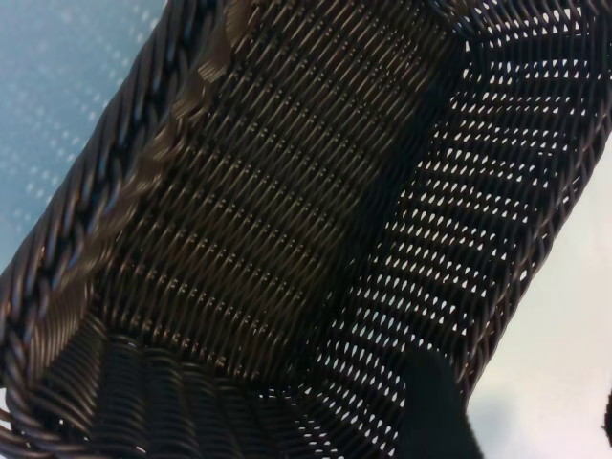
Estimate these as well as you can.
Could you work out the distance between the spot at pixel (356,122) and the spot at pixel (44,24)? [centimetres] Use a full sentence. The Euclidean distance from the spot at pixel (356,122) to the spot at pixel (44,24) measures 17 centimetres.
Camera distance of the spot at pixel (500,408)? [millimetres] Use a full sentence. The spot at pixel (500,408) has a depth from the camera of 423 millimetres.
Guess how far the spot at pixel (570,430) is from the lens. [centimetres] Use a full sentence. From the viewpoint of this photo, the spot at pixel (570,430) is 47 centimetres away.
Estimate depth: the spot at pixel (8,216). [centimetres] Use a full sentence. The distance between the lens and the spot at pixel (8,216) is 24 centimetres.
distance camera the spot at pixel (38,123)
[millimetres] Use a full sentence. Relative to the camera, the spot at pixel (38,123) sits at a depth of 239 millimetres.
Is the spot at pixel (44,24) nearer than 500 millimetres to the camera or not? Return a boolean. true
